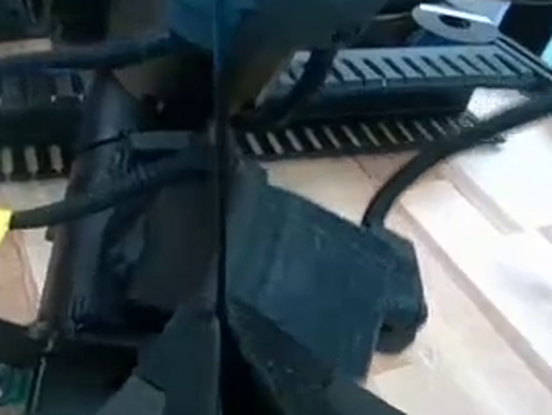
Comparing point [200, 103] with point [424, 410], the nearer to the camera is point [200, 103].
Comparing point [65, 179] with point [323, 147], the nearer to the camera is point [65, 179].
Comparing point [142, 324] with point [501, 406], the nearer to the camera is point [142, 324].
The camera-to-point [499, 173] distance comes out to forty-four centimetres.
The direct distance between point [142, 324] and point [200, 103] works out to seven centimetres.
